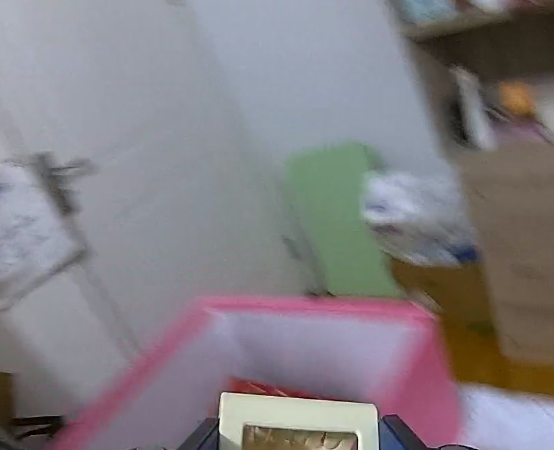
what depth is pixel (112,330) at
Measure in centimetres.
140.4 cm.
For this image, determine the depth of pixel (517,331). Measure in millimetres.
1218 mm.
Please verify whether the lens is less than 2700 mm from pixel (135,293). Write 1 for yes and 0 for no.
1
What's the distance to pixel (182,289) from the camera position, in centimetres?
160.5 cm.
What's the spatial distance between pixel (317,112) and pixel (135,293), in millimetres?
830 mm.
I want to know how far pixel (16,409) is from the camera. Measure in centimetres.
115.2 cm.
